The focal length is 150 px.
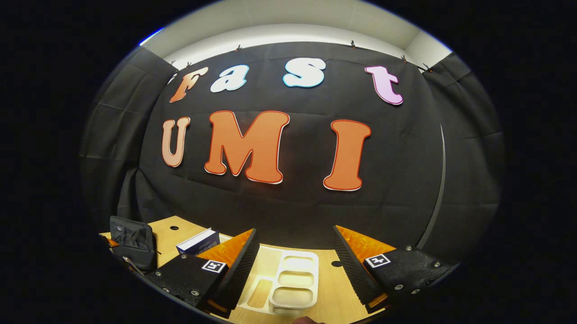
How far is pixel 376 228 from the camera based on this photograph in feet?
1.701

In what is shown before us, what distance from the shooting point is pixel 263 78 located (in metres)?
0.553

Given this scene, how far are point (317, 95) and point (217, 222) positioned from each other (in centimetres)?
83.2

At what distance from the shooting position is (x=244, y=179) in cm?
56.3

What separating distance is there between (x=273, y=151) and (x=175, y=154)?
0.568 meters

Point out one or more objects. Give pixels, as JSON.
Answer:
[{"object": "bag", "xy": [133, 240]}, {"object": "blue book", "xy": [198, 243]}, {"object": "bookshelf", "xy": [292, 283]}]

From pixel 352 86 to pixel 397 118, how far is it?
0.839 feet

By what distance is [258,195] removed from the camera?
56.7 cm

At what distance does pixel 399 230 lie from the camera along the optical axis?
496 mm

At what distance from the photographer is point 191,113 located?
592 mm

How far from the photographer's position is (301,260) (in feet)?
0.980

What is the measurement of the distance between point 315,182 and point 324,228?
0.798 ft

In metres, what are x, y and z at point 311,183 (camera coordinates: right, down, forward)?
(0.082, 0.078, 0.530)

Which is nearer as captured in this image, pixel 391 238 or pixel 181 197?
pixel 391 238

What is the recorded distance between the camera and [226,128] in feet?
1.803

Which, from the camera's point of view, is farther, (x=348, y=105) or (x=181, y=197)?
(x=181, y=197)

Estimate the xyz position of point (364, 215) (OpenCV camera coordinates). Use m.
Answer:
(0.320, 0.243, 0.520)
